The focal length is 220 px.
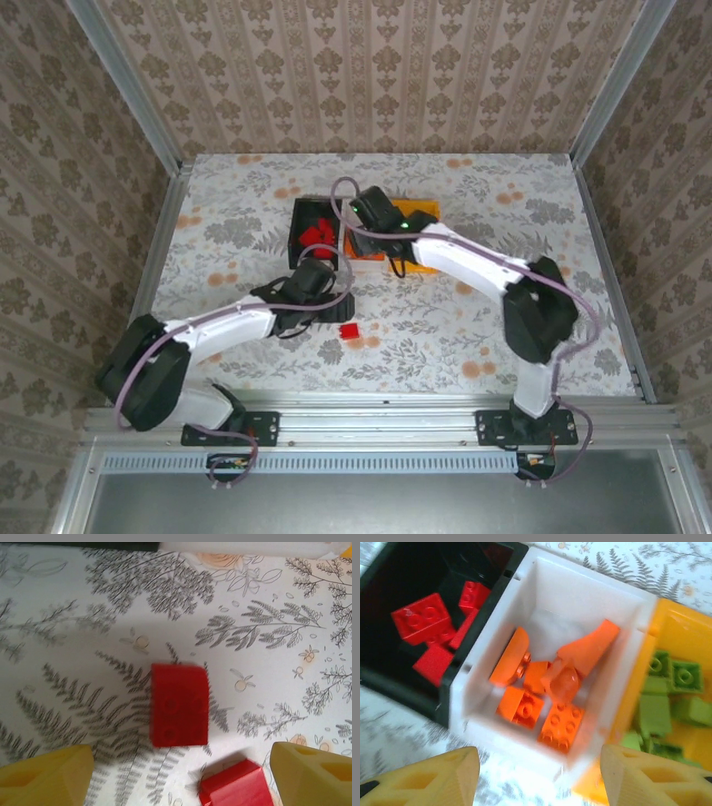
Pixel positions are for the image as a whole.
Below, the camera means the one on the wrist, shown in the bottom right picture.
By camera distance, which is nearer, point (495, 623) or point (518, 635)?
point (495, 623)

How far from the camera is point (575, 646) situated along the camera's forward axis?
0.216 meters

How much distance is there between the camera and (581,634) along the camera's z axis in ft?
0.832

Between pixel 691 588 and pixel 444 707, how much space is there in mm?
320

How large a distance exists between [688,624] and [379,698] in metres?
0.314

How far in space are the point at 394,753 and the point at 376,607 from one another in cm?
14.7

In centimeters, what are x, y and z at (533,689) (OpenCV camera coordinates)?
(-0.5, 1.5, 21.1)

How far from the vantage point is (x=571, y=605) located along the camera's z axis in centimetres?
22.3

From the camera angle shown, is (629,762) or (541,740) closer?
(629,762)

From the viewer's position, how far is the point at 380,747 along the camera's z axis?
0.734ft

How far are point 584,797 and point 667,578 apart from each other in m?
0.279

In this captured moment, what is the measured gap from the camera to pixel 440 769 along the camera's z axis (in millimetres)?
70

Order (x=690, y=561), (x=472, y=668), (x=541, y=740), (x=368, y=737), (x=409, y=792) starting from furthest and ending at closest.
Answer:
(x=690, y=561) > (x=368, y=737) > (x=541, y=740) > (x=472, y=668) > (x=409, y=792)

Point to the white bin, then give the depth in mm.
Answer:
(580, 591), 199 mm

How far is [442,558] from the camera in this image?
24.9cm

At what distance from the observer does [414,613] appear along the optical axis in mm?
213

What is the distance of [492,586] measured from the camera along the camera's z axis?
0.256 meters

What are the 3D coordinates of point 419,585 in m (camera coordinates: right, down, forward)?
(-0.133, -0.099, 0.239)
